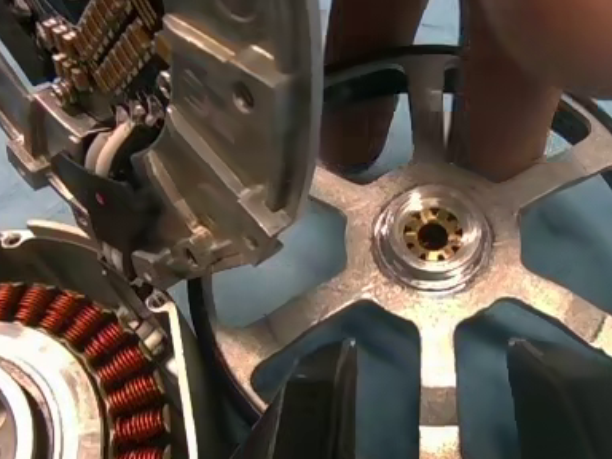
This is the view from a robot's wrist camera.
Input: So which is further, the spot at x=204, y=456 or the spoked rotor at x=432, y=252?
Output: The spoked rotor at x=432, y=252.
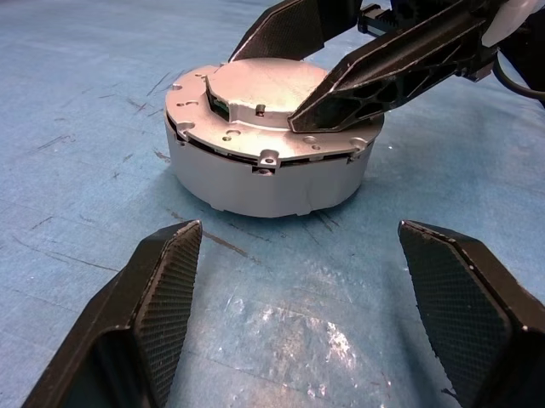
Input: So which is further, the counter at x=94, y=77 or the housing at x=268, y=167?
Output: The counter.
